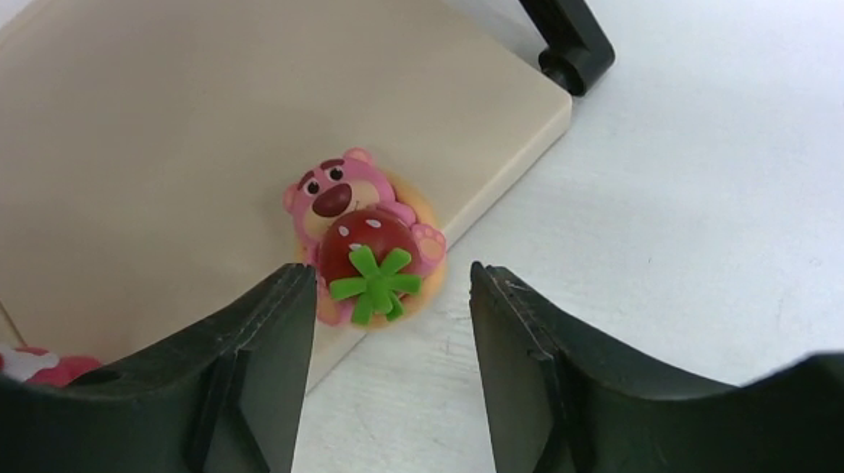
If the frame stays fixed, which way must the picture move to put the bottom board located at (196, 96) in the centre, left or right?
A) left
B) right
B

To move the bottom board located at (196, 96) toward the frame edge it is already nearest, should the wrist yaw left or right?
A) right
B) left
A

